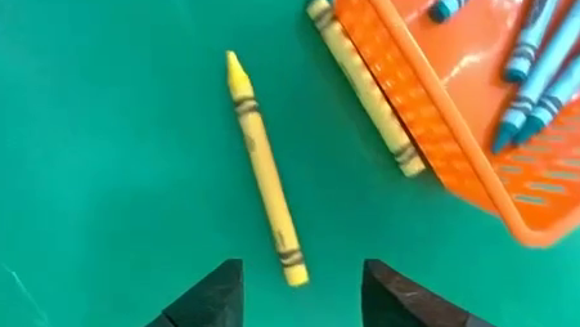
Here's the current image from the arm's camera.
- How far does the orange basket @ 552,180 sit from the gripper fingertips?
- Looks like 9.2 centimeters.
- Forward gap along the gripper's axis between gripper tips and the yellow crayon @ 292,260?
- Roughly 4.9 centimeters.
- State the lateral offset of the yellow crayon @ 292,260 with respect to the gripper tips.
- Roughly 0.2 centimeters left.
